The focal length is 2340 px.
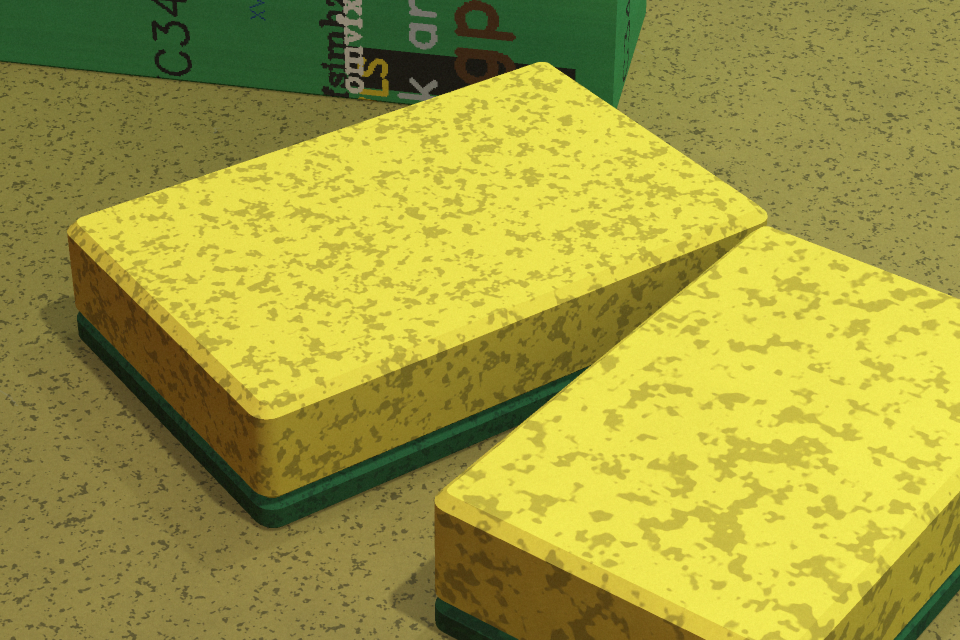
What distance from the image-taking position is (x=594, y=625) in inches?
14.26

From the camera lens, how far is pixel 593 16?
1.669ft

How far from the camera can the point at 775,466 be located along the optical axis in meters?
0.378

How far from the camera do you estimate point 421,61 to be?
52.4 cm

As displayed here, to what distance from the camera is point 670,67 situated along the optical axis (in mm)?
547

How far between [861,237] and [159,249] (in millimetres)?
149

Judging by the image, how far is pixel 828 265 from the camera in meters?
0.426

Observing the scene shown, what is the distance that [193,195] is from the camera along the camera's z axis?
44.9 centimetres

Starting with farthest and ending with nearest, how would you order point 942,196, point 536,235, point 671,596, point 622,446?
point 942,196, point 536,235, point 622,446, point 671,596

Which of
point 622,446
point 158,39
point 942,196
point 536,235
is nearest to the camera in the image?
point 622,446

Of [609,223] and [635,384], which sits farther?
[609,223]

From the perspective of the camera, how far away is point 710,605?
1.152ft

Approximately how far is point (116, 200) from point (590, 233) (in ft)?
0.377

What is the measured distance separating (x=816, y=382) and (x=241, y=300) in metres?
0.104

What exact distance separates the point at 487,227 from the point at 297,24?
0.106 m

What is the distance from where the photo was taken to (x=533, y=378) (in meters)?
0.429

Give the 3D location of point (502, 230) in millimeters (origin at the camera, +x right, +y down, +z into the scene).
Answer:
(4, -17, 440)

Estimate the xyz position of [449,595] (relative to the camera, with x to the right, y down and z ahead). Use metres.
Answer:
(-0.005, 0.045, 0.381)

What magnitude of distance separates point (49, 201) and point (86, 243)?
6.4 cm

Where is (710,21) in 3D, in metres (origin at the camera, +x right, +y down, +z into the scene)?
(0.056, -0.072, 0.566)

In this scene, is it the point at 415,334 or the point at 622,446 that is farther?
the point at 415,334

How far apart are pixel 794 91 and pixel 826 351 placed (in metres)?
0.146

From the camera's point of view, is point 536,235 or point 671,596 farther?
point 536,235
